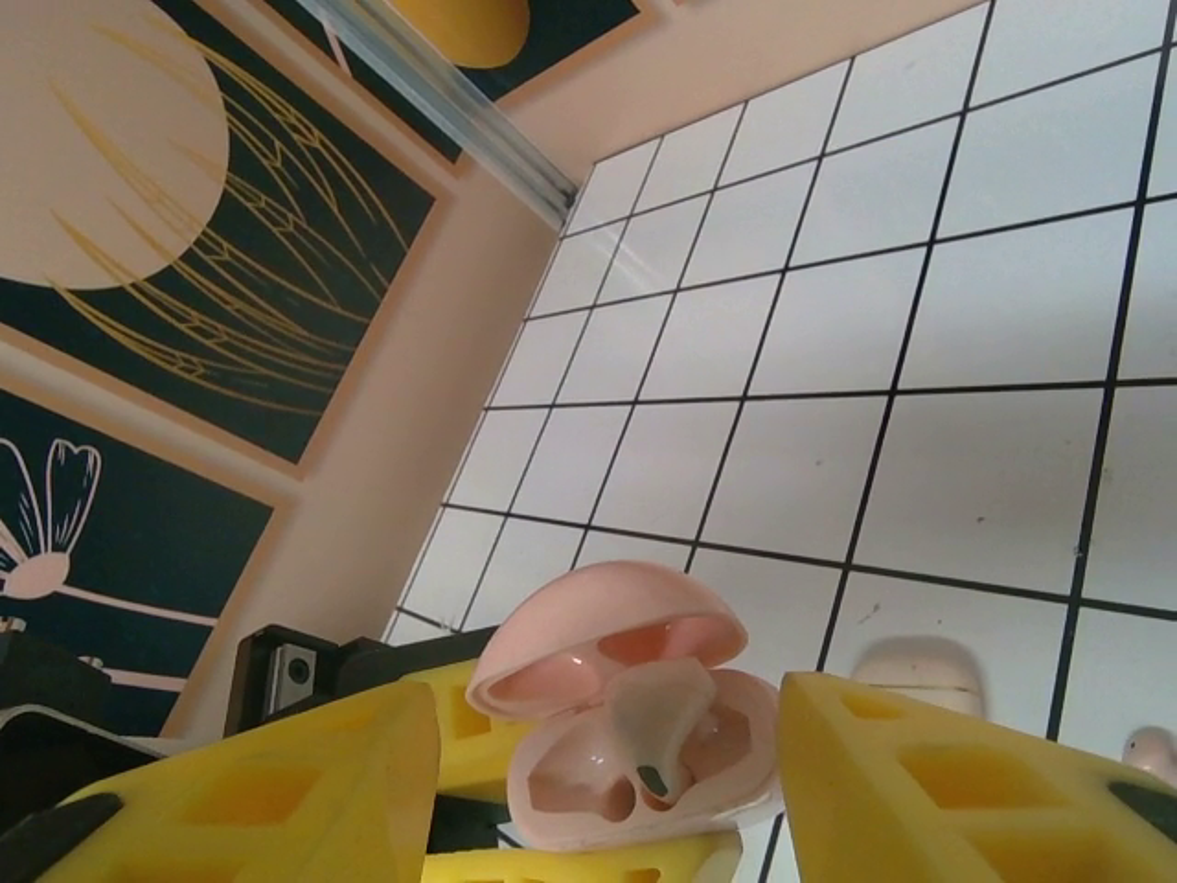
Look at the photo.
The true width of the earbud at (659, 699) is 13mm.
The distance from the camera to the earbud at (659, 699) is 110mm.
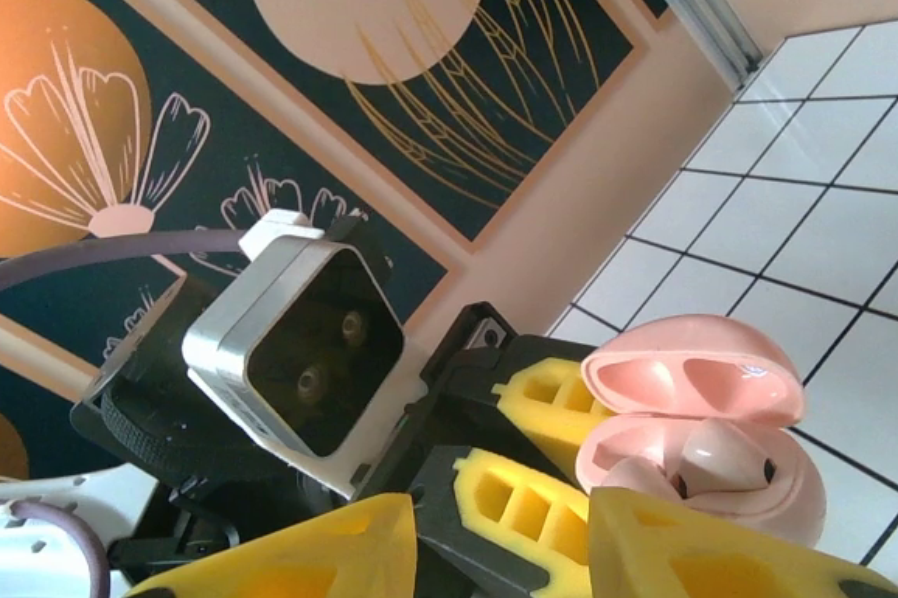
The distance from the camera to the earbud at (720, 460) is 116mm.
